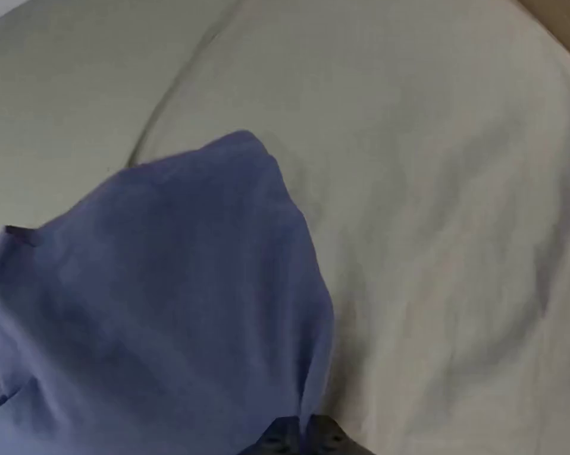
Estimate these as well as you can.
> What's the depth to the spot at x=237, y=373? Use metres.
Around 0.12m
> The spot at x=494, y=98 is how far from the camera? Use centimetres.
Around 19cm
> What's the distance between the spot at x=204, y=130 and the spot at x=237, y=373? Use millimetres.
Around 129mm
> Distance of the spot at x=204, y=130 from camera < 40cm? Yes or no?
Yes
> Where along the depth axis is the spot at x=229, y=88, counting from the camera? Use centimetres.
Around 20cm
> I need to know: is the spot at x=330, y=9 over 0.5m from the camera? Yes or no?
No
